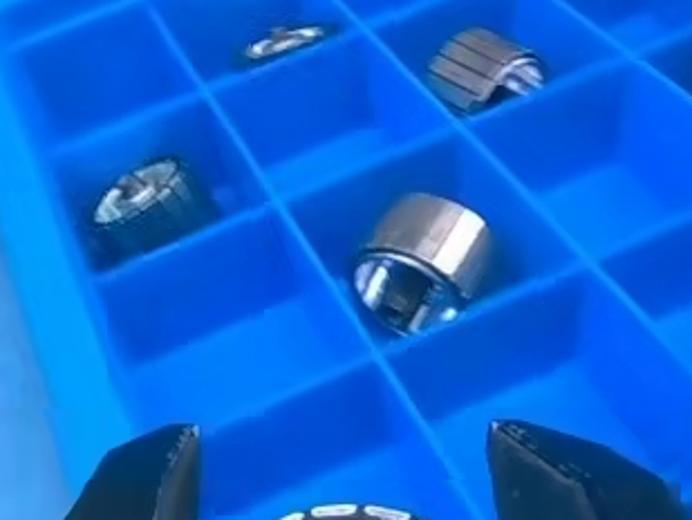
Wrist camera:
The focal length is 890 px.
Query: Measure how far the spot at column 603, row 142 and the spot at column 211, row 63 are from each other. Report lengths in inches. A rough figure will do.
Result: Roughly 5 in.
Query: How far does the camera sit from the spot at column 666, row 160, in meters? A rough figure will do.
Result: Roughly 0.25 m from the viewpoint.
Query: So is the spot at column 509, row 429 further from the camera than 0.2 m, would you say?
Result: no
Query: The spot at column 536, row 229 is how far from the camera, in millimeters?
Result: The spot at column 536, row 229 sits about 216 mm away.
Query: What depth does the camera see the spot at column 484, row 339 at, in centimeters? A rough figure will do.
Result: The spot at column 484, row 339 sits about 20 cm away.
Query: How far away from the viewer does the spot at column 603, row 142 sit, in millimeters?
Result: Somewhere near 260 mm.
